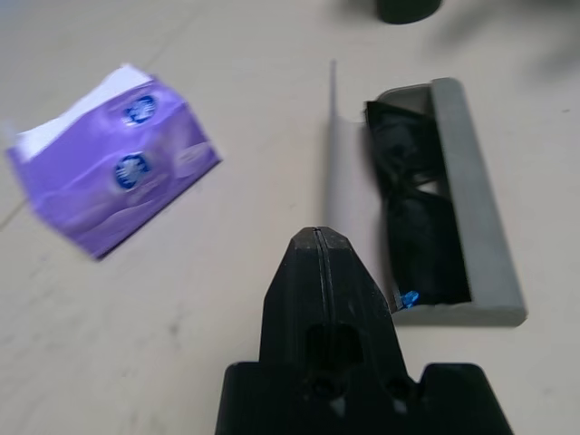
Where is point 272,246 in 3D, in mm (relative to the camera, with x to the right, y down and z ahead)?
(-11, 19, 219)

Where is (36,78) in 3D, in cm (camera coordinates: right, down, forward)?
(-36.1, -19.5, 49.9)

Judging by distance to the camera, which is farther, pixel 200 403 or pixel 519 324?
pixel 200 403

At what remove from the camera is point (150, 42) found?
45.6cm

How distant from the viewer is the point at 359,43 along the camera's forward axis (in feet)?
1.046

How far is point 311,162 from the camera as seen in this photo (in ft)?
0.822

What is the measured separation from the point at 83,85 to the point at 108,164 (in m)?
0.291

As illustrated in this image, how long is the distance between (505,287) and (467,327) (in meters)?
0.027

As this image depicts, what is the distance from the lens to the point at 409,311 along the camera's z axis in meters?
0.153

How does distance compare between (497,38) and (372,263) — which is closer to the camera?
(372,263)

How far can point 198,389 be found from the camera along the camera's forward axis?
180mm

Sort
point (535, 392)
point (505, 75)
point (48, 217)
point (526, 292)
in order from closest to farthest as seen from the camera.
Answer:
point (535, 392) < point (526, 292) < point (48, 217) < point (505, 75)

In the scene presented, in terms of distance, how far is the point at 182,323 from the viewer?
8.10 inches

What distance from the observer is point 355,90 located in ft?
0.927

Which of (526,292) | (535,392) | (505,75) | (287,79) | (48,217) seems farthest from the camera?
(287,79)

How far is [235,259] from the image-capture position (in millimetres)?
221

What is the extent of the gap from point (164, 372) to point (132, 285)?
68 mm

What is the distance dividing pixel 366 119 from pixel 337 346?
0.178 m

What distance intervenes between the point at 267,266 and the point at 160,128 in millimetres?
116

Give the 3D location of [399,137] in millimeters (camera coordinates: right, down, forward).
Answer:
(67, -49, 219)

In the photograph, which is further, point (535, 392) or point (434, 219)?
point (434, 219)

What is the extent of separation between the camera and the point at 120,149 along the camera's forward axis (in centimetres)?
22.4

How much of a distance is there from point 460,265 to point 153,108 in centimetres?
20.6
